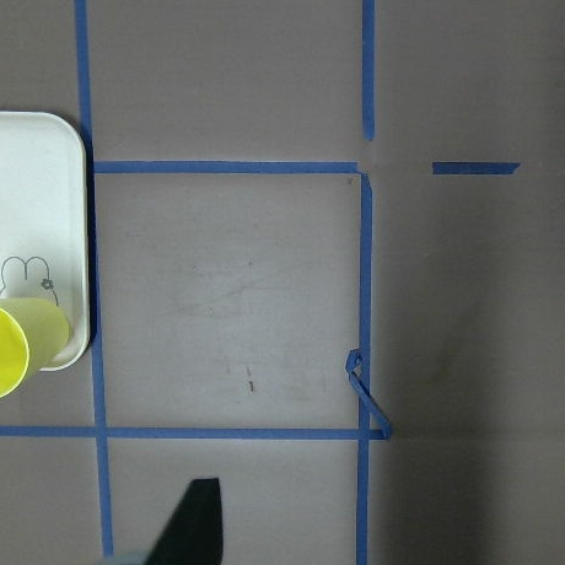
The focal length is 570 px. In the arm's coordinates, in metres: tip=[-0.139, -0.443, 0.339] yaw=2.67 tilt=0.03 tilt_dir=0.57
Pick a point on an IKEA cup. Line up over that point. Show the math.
IKEA cup: pixel (3, 353)
Where the gripper would land: (373, 294)
Error right in the picture ≈ -0.312 m
Error up in the picture ≈ -0.042 m
Picture right, in the arm's axes = (cos(yaw), sin(yaw)) = (cos(2.67), sin(2.67)) = (-0.891, 0.454)
Picture up, in the arm's axes = (-sin(yaw), cos(yaw)) = (-0.454, -0.891)
Move = error right · picture right + error up · picture up = -0.312 · (-0.891, 0.454) + (-0.042) · (-0.454, -0.891) = (0.297, -0.104) m
Target = tip + move = (-0.139, -0.443) + (0.297, -0.104) = (0.158, -0.547) m
Length of the move = √(0.297² + (-0.104)²) = 0.315 m
Lined up to begin with (within 0.02 m)? 0.315 ≥ 0.02, so no
